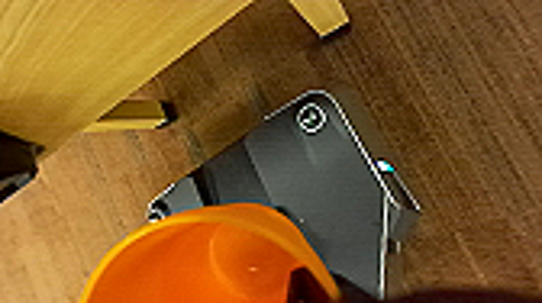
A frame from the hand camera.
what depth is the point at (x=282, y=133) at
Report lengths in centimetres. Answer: about 60.3 centimetres
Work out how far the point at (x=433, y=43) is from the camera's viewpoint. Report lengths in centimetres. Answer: about 70.7 centimetres
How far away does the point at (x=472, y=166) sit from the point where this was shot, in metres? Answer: about 0.704 metres
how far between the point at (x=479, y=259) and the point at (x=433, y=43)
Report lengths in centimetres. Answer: about 54.6 centimetres
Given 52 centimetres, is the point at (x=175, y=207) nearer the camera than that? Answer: no
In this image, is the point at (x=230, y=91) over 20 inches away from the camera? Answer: yes
